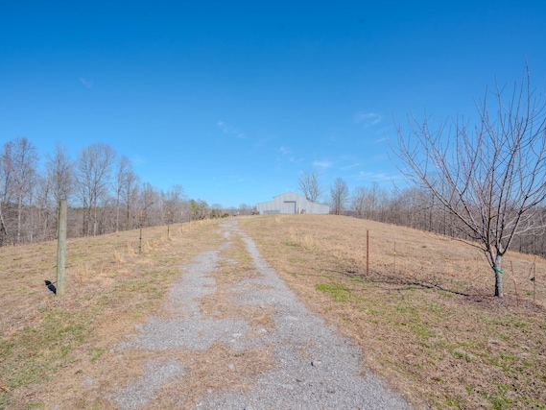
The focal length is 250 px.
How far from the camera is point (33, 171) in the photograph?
28092 mm

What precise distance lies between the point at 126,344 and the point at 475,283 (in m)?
8.89

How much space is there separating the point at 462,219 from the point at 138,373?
669 centimetres

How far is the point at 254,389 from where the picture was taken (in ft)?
9.01

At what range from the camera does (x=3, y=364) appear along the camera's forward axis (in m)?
3.25

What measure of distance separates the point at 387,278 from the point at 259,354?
569 centimetres

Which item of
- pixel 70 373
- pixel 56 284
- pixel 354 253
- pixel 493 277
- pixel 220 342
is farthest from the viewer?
pixel 354 253

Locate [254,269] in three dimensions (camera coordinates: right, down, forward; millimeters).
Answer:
(-661, 2376, 9061)

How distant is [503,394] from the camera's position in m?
2.64

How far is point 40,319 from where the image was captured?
4691 millimetres

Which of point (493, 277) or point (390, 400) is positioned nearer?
point (390, 400)

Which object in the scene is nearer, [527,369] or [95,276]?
[527,369]

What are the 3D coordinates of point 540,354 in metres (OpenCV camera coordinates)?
(3.72, 2.09, 3.41)

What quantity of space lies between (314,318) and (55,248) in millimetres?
16871

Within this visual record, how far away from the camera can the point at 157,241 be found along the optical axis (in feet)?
51.4

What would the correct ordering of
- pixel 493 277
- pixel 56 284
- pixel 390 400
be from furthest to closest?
pixel 493 277 > pixel 56 284 > pixel 390 400

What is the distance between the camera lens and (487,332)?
4085mm

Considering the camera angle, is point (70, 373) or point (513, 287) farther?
point (513, 287)

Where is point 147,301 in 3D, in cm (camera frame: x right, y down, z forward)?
(-285, 222, 564)

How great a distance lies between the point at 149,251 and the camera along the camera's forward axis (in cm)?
1258

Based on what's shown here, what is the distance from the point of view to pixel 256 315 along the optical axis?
4946mm

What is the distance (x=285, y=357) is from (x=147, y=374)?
5.71ft

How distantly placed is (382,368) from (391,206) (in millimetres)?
58103
